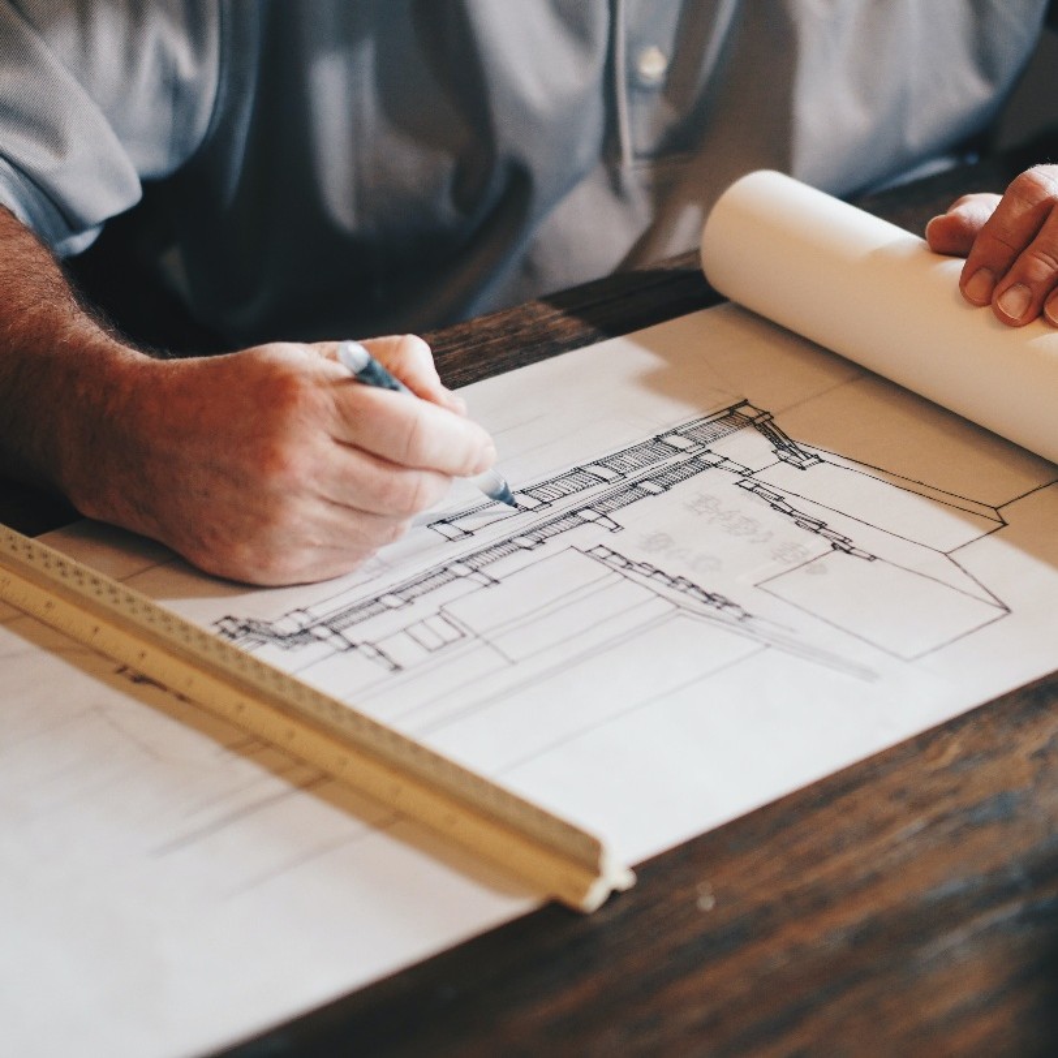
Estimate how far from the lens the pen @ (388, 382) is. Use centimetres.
It's 73.4 centimetres away.
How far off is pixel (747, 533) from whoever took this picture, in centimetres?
Depth: 77.1 centimetres.
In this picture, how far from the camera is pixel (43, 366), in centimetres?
That's 81.2 centimetres.
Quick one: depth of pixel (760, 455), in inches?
About 32.4 inches.
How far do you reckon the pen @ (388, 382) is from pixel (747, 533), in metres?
Straight line: 0.163 metres.
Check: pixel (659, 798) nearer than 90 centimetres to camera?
yep
